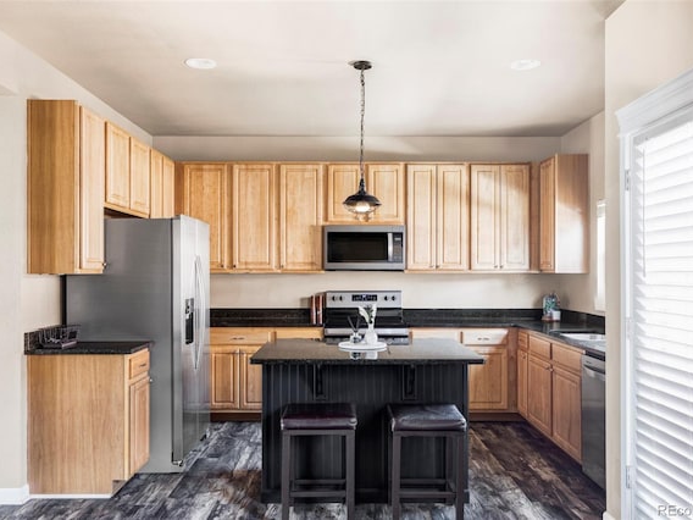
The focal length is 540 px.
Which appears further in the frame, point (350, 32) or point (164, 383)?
point (164, 383)

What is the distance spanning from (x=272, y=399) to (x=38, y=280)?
1660 mm

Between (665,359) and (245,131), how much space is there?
4.15 m

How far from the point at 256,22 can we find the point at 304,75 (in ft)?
2.73

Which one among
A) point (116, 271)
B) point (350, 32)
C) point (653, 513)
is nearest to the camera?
point (653, 513)

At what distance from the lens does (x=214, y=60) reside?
11.2 ft

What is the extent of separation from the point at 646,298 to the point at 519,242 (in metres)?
2.79

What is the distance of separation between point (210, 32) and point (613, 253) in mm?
2436

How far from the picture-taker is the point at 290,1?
2656 millimetres

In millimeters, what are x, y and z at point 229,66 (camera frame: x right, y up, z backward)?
(-763, 1266, -3522)

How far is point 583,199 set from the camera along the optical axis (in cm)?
477

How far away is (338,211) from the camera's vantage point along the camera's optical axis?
5.12 metres

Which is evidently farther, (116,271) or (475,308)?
(475,308)

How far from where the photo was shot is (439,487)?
3222 millimetres

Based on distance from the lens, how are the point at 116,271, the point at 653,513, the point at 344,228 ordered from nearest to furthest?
1. the point at 653,513
2. the point at 116,271
3. the point at 344,228

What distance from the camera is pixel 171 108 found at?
4485 mm

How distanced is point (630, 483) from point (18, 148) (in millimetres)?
3751

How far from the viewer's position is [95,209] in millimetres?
3453

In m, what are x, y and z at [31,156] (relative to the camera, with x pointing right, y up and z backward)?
(-1.91, 0.62, -3.25)

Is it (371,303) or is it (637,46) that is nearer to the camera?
(637,46)

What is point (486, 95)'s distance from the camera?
413cm

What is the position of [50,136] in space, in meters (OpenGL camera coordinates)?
(-1.79, 0.75, -3.25)

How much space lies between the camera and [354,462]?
9.71 feet
